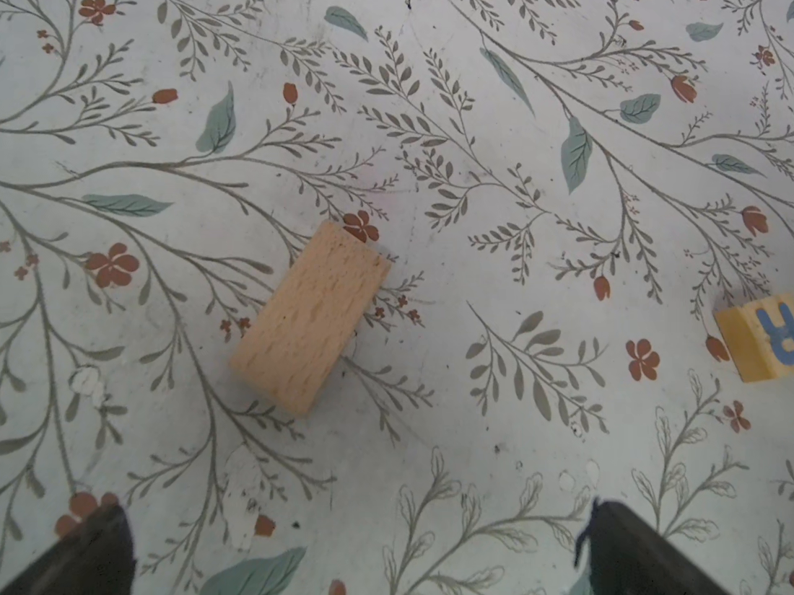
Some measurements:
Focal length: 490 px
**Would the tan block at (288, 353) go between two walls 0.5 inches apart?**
No

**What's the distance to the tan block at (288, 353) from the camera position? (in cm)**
15.8 centimeters

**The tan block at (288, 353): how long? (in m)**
0.058 meters

